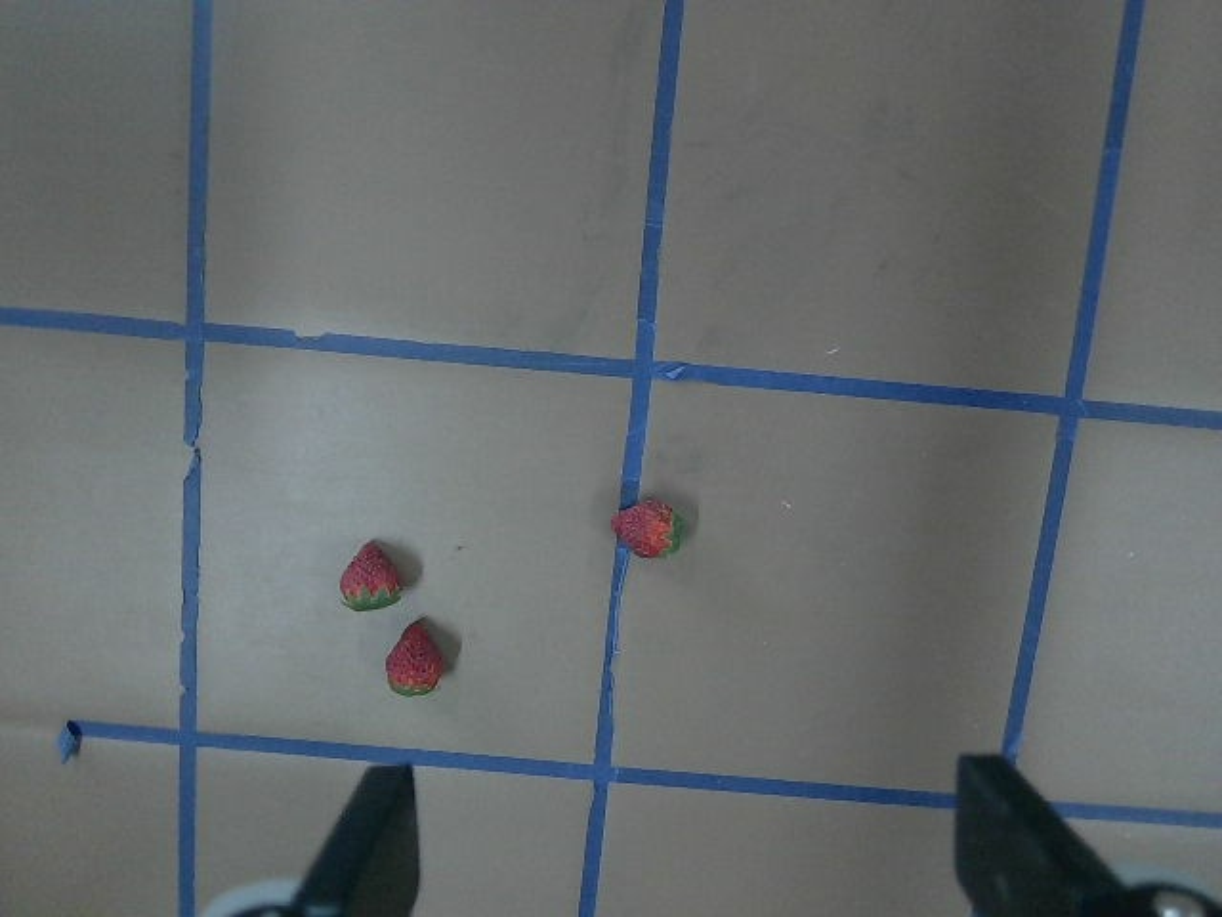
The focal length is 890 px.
> Exceeds 77 mm in width: the red strawberry @ (413, 663)? Yes or no?
No.
> From the camera, how far is the red strawberry @ (413, 663)?
Approx. 487 mm.
